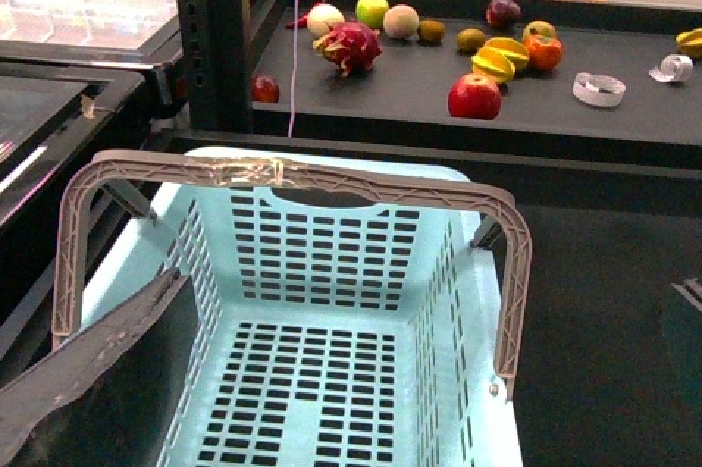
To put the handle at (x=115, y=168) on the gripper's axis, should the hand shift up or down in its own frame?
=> Go down.
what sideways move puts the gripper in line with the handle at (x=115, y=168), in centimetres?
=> From here, 16.6 centimetres left.
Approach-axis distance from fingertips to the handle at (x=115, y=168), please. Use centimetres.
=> 23.5 centimetres.
